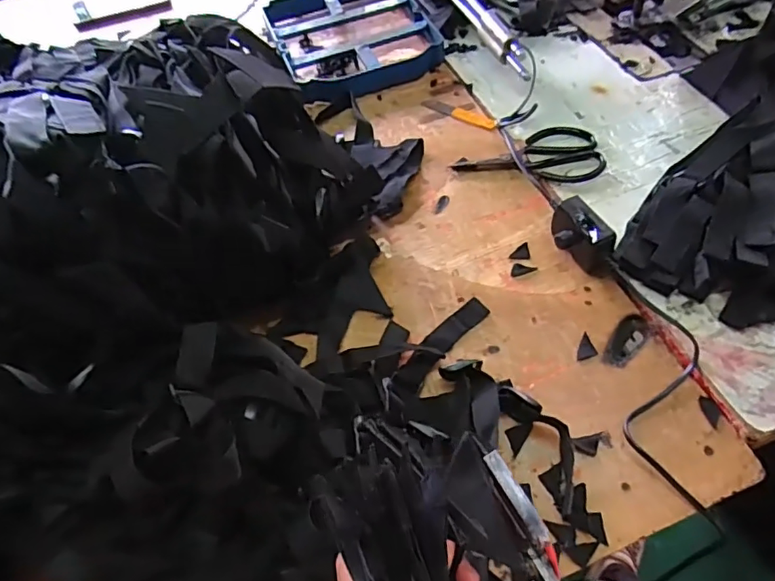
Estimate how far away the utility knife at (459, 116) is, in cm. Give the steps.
Edge pixels: (422, 102), (496, 125)
True span parallel to the image plane ~ 10.2 cm
Span in pixels = sqrt((496 - 422)**2 + (125 - 102)**2) = 77 px
Focal length ~ 540 px
Depth = focal length * true span / span in pixels = 540 * 10.2 / 77 = 71.5 cm
